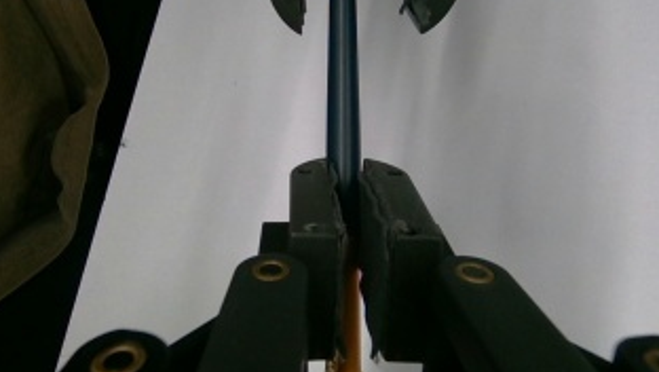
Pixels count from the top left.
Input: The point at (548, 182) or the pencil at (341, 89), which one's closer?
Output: The pencil at (341, 89)
